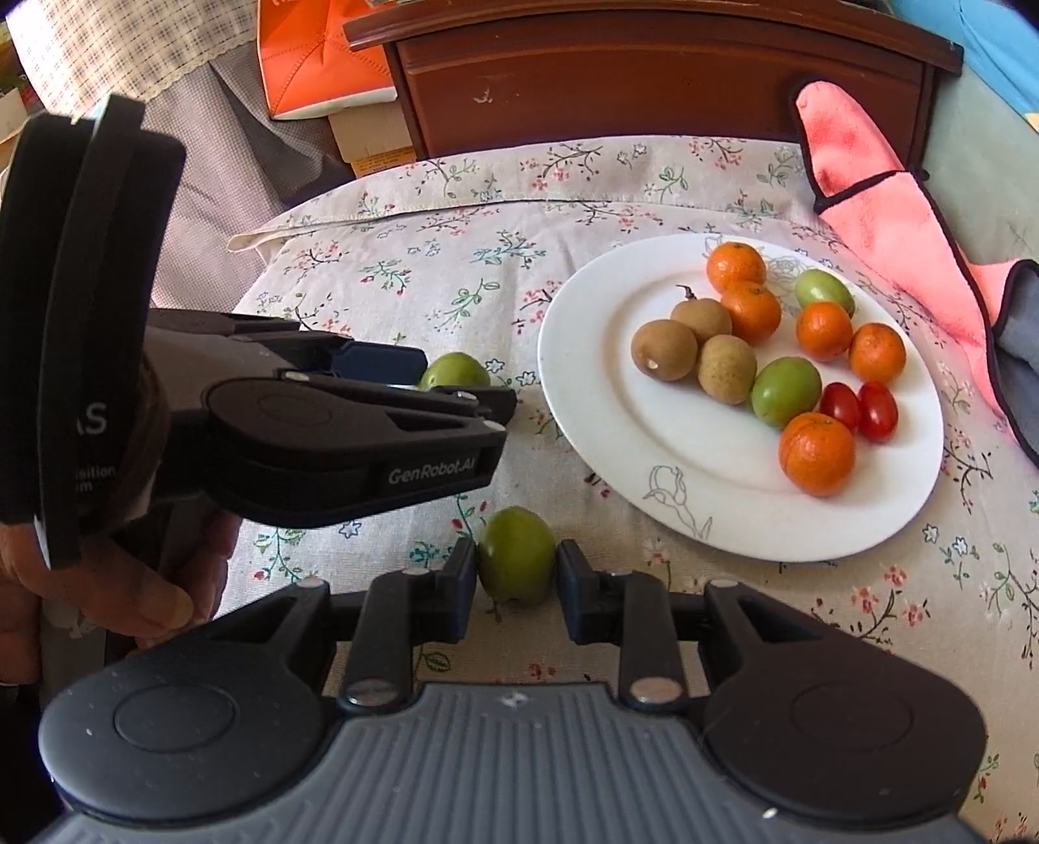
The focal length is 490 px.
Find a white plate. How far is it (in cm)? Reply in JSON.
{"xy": [585, 403], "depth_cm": 19.6}
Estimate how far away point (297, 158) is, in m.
0.47
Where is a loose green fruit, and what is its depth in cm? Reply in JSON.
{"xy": [455, 371], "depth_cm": 19.9}
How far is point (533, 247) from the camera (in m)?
0.29
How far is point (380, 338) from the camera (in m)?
0.27
